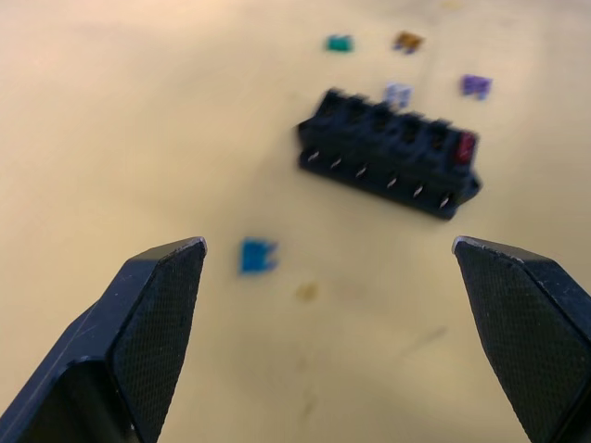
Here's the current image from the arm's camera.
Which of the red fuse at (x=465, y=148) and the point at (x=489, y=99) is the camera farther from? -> The point at (x=489, y=99).
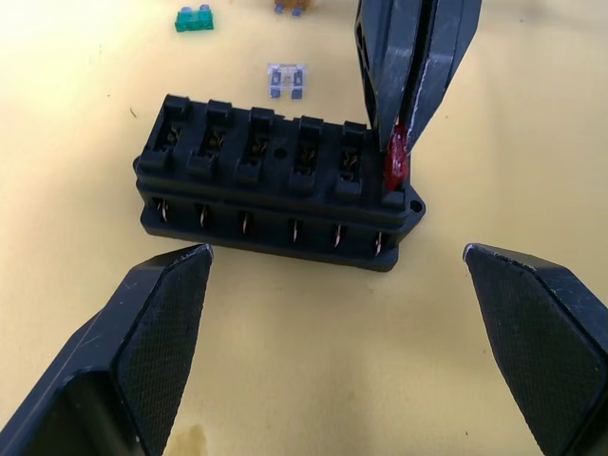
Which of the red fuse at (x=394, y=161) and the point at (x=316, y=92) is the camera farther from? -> The point at (x=316, y=92).
